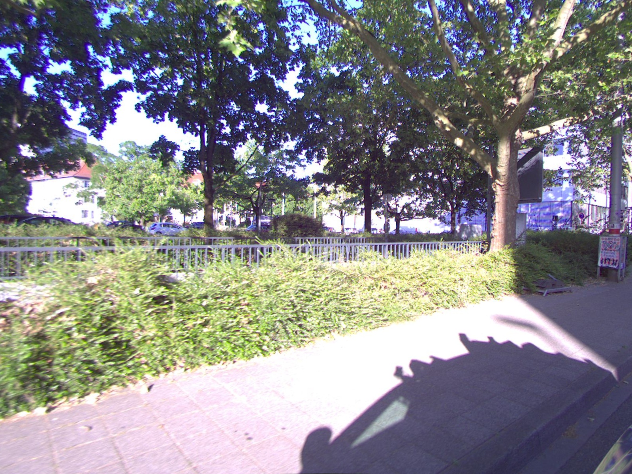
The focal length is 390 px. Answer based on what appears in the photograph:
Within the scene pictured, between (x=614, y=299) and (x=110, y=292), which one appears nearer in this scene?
(x=110, y=292)

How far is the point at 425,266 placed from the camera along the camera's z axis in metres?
6.39

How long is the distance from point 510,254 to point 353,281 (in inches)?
163

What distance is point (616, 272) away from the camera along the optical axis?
10.9m

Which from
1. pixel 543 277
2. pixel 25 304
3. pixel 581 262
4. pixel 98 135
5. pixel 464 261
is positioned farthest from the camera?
pixel 98 135

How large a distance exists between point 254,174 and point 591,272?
20.2m

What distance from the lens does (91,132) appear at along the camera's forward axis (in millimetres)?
15852

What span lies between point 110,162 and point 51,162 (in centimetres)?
5178

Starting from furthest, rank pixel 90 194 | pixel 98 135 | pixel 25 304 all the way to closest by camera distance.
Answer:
pixel 90 194 > pixel 98 135 > pixel 25 304

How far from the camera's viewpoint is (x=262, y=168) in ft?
88.3

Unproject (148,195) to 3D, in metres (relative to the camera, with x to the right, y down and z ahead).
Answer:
(-23.45, -5.64, 55.60)

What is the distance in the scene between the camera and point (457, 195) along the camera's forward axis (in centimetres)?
2636

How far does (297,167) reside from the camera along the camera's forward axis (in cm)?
2862

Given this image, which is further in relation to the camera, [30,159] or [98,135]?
[30,159]

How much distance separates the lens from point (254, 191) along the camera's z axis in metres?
32.7

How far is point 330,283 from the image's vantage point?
503cm

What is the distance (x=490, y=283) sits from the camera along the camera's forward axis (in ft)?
25.0

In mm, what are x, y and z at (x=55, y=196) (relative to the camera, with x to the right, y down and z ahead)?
(-49214, -7295, 75632)

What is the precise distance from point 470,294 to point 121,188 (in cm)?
5703

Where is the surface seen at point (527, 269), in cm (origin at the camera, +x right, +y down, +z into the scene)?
(454, 67, 829)

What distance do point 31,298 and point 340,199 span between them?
137 feet

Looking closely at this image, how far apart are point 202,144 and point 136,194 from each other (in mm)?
43636

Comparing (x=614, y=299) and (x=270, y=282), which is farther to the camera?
(x=614, y=299)
